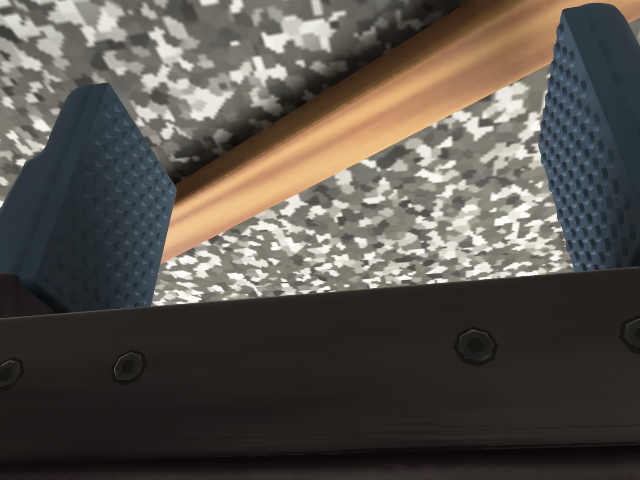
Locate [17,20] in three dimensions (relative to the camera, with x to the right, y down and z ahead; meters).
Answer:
(-0.077, -0.056, 0.138)

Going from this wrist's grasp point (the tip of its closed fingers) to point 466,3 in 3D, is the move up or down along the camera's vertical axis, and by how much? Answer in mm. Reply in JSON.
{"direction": "up", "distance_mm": 27}

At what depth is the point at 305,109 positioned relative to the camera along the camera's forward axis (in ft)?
0.509

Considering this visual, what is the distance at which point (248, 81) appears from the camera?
0.501ft

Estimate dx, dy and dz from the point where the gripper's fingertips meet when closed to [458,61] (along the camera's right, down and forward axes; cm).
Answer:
(3.0, -1.4, 0.5)

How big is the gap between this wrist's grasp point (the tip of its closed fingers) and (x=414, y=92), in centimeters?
2.6

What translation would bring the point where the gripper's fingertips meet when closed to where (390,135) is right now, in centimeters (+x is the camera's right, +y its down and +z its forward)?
(1.6, 0.0, 2.5)

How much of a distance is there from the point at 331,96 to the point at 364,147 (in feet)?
0.058

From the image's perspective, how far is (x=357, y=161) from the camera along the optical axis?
0.533ft

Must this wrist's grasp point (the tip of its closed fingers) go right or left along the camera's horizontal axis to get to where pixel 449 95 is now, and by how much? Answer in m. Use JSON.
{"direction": "right", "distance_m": 0.030}

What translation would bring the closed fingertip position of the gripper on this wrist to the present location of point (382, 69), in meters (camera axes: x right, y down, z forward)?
(0.013, -0.014, 0.012)

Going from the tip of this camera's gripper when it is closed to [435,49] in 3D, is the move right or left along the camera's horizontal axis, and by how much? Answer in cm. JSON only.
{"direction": "right", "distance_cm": 2.4}

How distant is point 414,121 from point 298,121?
0.033 meters

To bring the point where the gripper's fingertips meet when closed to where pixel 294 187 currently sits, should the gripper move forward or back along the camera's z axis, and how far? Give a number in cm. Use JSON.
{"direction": "forward", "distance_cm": 4.5}

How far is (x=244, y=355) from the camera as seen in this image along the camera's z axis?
0.221 feet

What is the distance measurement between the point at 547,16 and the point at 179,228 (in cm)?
13.1

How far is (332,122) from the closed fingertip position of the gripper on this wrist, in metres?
0.022

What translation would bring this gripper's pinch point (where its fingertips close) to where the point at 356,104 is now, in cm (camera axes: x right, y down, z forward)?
(0.6, -0.6, 1.6)

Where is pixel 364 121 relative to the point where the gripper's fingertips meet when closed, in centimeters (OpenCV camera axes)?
(0.9, -0.3, 2.1)

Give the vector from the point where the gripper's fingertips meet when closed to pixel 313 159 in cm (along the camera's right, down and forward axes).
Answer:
(-0.5, 0.6, 3.4)
